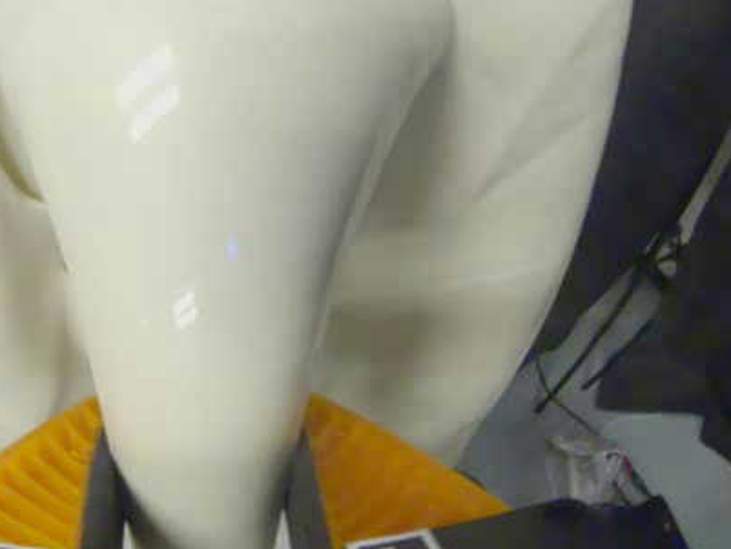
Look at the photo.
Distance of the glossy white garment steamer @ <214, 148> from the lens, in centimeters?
10.1

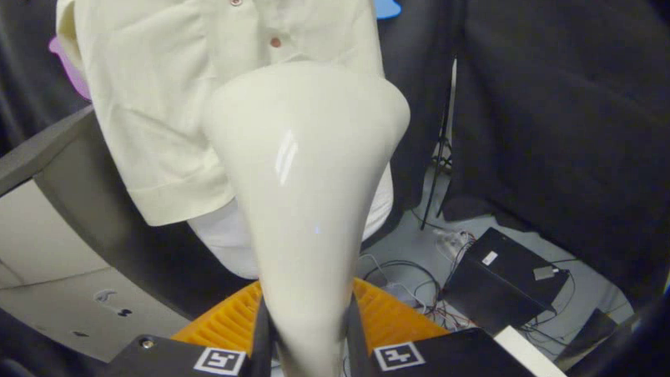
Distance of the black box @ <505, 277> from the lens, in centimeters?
66.5

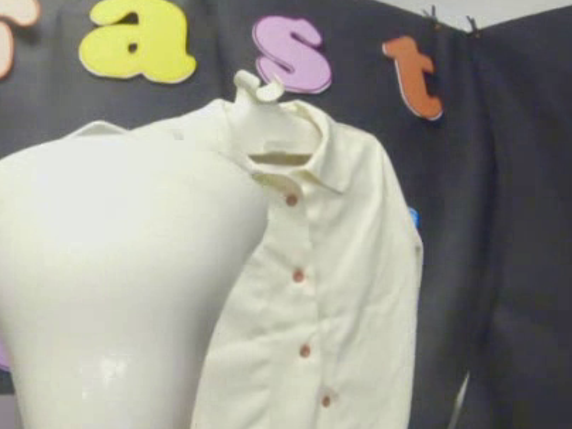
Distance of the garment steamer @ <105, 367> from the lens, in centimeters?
9.4

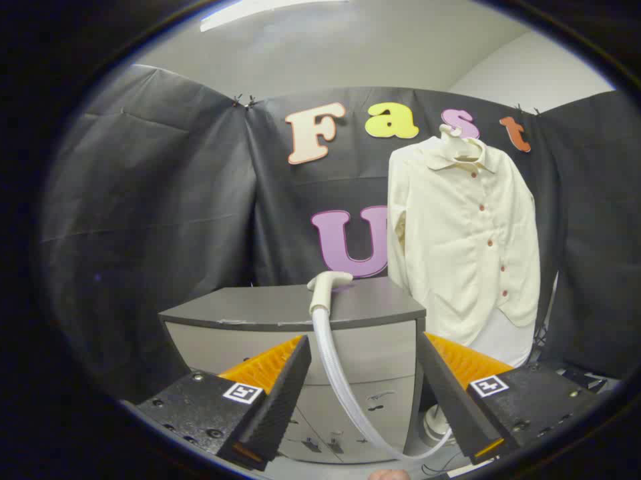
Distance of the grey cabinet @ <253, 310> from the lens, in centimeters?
40.1

